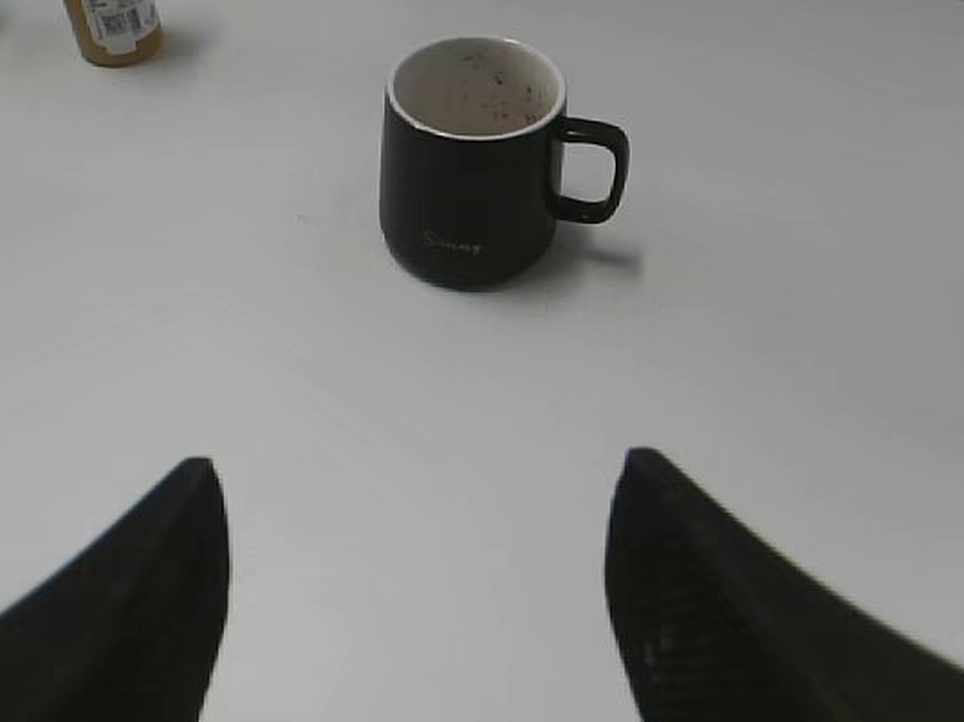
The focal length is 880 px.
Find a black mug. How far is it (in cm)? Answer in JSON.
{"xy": [455, 215], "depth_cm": 39.3}
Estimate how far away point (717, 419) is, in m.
0.39
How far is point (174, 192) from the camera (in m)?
0.47
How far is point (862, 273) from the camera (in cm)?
44.0
